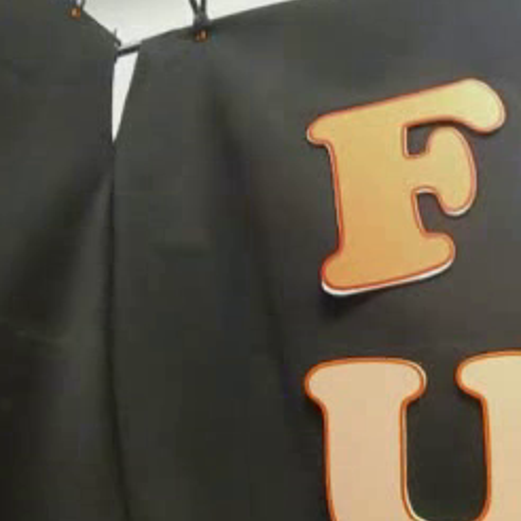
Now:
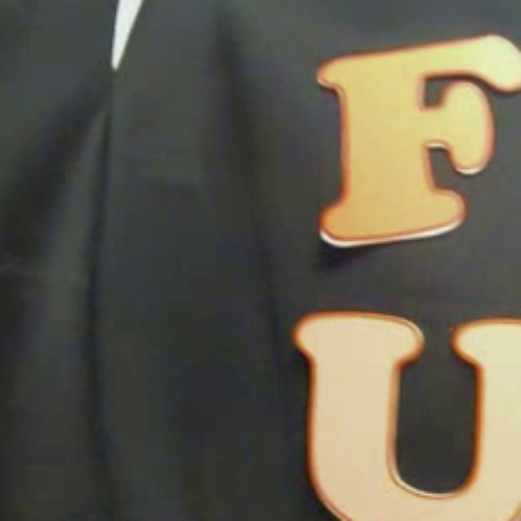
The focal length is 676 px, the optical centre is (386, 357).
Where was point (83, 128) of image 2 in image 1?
[89, 198]
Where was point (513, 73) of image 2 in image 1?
[491, 113]
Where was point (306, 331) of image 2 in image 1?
[314, 379]
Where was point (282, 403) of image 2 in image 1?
[298, 450]
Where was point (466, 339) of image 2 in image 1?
[468, 374]
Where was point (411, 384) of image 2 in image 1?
[419, 422]
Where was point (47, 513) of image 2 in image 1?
out of view
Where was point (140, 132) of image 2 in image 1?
[143, 199]
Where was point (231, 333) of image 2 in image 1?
[244, 386]
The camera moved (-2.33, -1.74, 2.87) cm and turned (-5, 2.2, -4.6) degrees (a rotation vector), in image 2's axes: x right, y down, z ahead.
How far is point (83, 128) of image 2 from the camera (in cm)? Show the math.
Match in image 1: (89, 198)
Lens distortion: too large to triangulate
Estimated depth ≈ 80.7 cm
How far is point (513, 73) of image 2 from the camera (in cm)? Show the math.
Match in image 1: (491, 113)
Lens distortion: too large to triangulate
Estimated depth ≈ 74.9 cm
